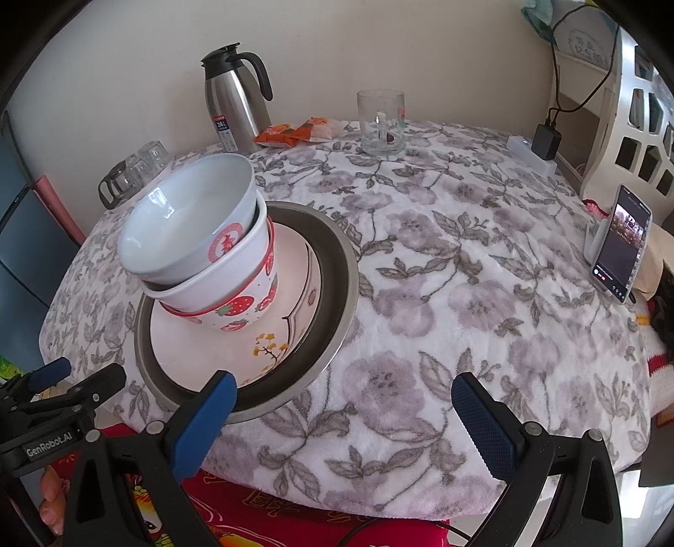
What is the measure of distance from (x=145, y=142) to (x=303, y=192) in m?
0.74

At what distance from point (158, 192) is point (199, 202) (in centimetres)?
4.2

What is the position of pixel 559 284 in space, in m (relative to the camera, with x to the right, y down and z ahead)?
(0.262, -0.015, 0.230)

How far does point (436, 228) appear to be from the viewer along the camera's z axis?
0.970ft

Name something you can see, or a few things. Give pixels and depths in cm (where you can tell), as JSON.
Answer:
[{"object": "phone", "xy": [622, 243]}, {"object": "steel thermos jug", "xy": [236, 101], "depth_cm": 39.0}, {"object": "glass mug", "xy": [382, 121]}, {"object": "strawberry bowl", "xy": [248, 306], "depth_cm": 18.2}, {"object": "metal plate", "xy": [341, 270], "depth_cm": 20.9}, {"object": "plain white bowl", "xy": [228, 273], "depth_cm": 14.6}]

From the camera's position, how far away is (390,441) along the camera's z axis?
184mm

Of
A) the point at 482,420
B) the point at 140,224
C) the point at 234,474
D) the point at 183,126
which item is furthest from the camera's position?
the point at 183,126

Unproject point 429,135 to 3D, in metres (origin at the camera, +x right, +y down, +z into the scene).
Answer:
(0.182, -0.335, 0.439)

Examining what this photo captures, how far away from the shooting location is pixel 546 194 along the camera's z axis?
0.31 meters

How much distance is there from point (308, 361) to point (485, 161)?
454mm

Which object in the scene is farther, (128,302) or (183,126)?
(183,126)

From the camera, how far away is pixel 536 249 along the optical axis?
0.851 ft

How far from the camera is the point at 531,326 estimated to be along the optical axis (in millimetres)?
213

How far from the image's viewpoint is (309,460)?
0.18 meters

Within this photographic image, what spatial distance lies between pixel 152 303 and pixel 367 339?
0.737 ft

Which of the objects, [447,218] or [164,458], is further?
[447,218]

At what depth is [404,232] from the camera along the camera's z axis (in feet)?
0.98

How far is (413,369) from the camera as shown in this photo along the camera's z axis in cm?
21.4
